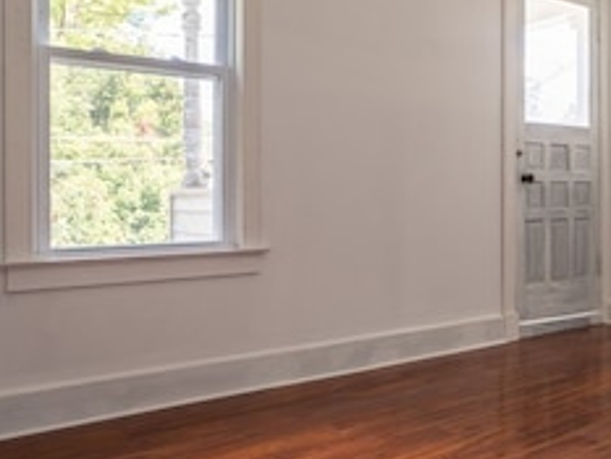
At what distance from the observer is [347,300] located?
386cm

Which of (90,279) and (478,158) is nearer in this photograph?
(90,279)

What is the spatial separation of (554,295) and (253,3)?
9.43 ft

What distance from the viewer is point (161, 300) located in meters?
3.34

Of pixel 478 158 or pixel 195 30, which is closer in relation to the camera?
pixel 195 30

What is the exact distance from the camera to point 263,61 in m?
3.55

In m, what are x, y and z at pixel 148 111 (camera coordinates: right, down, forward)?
(-0.68, -0.53, 3.35)

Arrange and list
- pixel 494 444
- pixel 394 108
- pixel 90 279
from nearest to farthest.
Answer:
pixel 494 444
pixel 90 279
pixel 394 108

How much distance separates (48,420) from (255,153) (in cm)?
149

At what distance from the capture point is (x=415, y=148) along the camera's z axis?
410 cm

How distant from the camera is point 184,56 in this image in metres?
3.44

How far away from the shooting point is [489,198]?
4428 millimetres

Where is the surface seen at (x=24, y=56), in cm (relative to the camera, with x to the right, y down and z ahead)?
(-108, -69, 304)

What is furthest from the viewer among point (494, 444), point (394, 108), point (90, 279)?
point (394, 108)

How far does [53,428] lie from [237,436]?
30.5 inches

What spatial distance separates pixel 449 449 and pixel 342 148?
1791mm

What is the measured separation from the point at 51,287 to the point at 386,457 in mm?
1552

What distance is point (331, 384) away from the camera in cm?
363

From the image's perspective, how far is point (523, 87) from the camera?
4584 millimetres

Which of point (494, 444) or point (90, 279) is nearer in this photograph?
point (494, 444)

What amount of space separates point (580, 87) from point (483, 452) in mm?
3403

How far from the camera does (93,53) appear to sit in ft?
10.5

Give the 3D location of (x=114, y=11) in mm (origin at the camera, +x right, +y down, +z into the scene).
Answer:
(-801, -955, 3269)
